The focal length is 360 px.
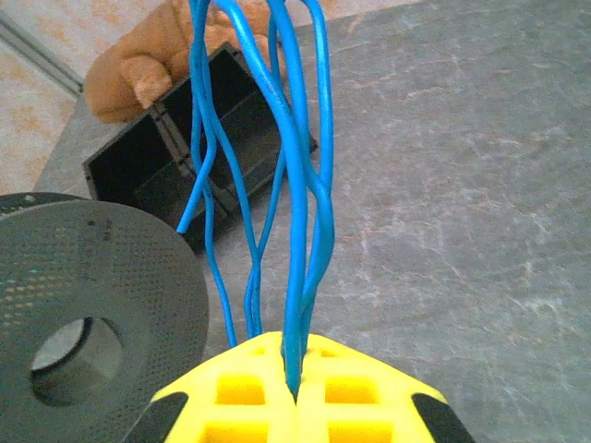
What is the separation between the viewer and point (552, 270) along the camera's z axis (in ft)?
0.92

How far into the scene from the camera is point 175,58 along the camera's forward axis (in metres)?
0.46

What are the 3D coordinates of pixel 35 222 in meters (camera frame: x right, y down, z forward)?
(-0.138, 0.002, 0.187)

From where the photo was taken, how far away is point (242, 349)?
0.08 m

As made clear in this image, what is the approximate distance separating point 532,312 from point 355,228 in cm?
16.2

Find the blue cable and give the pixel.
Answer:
(296, 277)

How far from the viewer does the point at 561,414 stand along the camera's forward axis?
244 millimetres

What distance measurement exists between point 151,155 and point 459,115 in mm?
383

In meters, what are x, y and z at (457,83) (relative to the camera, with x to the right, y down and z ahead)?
(0.169, -0.144, 0.383)

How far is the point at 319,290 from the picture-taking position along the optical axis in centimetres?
34.8

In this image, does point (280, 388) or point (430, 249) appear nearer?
point (280, 388)

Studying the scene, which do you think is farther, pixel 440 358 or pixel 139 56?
pixel 139 56

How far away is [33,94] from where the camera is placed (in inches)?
27.39

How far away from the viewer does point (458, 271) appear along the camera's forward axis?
30.6 cm

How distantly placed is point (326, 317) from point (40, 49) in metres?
0.74

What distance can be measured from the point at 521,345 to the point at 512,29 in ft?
1.07

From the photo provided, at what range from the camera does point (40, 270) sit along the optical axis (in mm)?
192

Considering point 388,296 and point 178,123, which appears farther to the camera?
point 178,123
